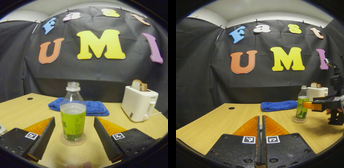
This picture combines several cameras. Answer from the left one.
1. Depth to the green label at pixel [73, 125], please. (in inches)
5.6 inches.
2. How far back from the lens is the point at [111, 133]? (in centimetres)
7.7 centimetres.
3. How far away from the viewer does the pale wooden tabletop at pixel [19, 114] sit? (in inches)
10.2 inches.
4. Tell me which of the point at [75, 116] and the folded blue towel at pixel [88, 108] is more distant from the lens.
The folded blue towel at pixel [88, 108].
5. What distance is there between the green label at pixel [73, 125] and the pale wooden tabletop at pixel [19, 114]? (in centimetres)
36.3 centimetres.
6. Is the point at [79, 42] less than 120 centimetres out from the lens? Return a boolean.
True
